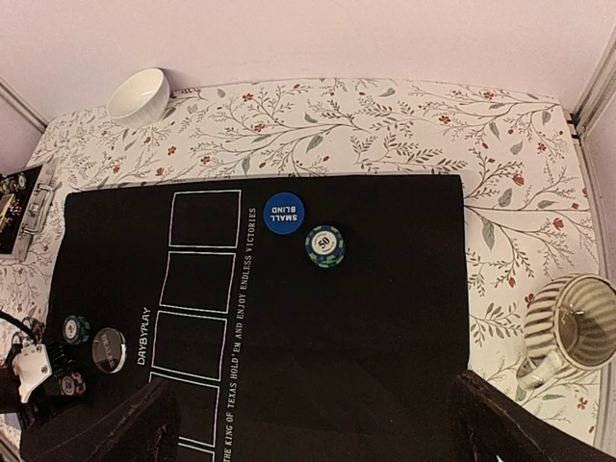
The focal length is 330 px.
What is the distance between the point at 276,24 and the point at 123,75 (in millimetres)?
326

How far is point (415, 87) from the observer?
0.429m

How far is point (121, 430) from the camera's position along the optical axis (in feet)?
0.204

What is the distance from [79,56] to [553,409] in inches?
34.81

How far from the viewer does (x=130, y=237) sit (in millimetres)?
410

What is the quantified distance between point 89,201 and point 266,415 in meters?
0.415

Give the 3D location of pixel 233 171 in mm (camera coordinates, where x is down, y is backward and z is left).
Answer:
(-77, -428, 102)

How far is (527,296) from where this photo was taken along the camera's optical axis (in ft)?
0.957

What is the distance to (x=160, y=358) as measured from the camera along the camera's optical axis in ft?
1.119

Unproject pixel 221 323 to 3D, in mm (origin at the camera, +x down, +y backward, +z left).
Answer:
(104, -345, 97)

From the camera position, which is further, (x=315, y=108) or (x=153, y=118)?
(x=153, y=118)

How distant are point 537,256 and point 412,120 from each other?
23.3 cm

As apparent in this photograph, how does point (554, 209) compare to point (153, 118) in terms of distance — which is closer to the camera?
point (554, 209)

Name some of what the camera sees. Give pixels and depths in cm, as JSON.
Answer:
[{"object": "blue SMALL BLIND button", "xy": [284, 213], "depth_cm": 37.3}]

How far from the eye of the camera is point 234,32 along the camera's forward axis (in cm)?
40.5

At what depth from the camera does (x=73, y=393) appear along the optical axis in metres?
0.320

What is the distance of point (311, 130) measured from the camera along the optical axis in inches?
16.92

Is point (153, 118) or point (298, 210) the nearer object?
point (298, 210)
